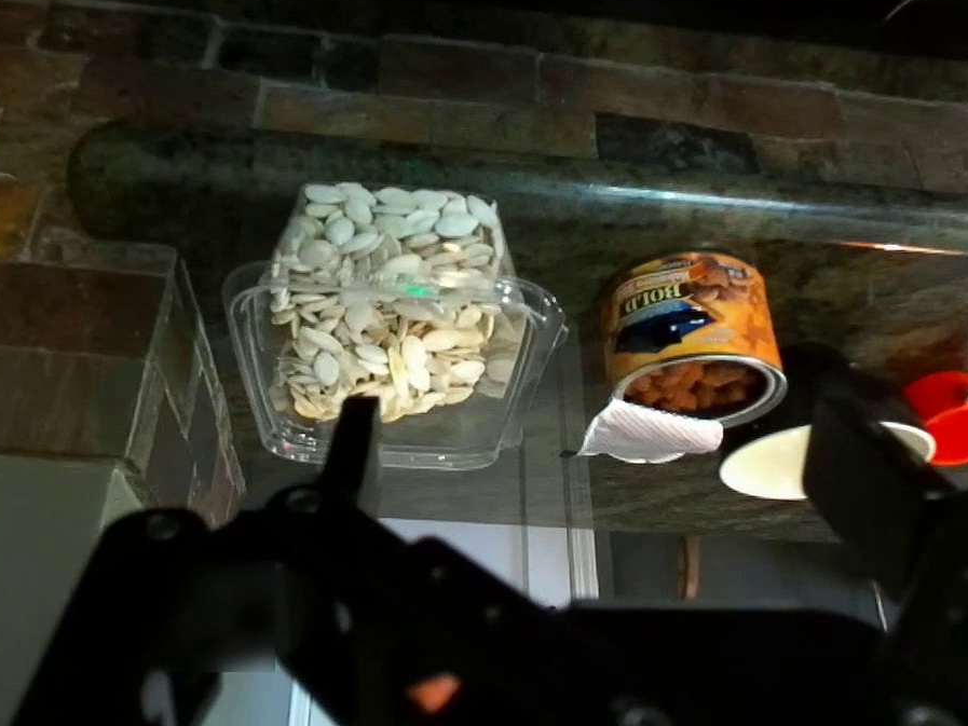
How broad is the container at (691, 355)?
(1) 221 mm
(2) 79 mm
(3) 47 mm
(4) 132 mm
Answer:
(2) 79 mm
Quick one: depth of the container at (691, 355)?
(1) 691 mm
(2) 191 mm
(3) 100 mm
(4) 363 mm
Answer:
(4) 363 mm
